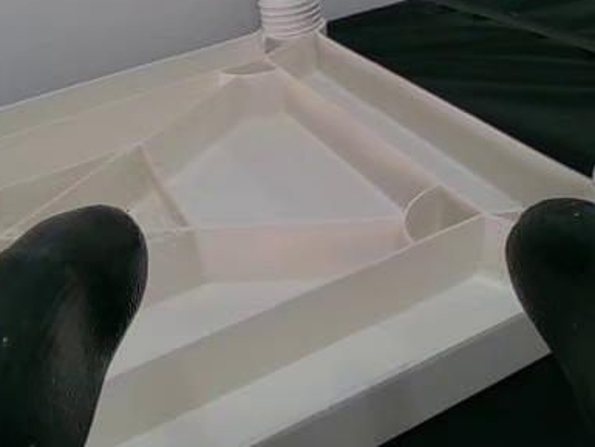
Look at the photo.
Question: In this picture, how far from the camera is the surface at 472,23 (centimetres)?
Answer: It's about 48.6 centimetres away.

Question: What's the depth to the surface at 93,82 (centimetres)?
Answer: Approximately 38.6 centimetres.

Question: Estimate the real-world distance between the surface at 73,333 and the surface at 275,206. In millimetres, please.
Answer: approx 223 millimetres

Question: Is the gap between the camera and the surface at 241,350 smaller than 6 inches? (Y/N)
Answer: N.

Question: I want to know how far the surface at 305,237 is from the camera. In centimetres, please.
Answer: I'd say 24.4 centimetres.

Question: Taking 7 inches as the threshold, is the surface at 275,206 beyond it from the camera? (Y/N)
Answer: Y.

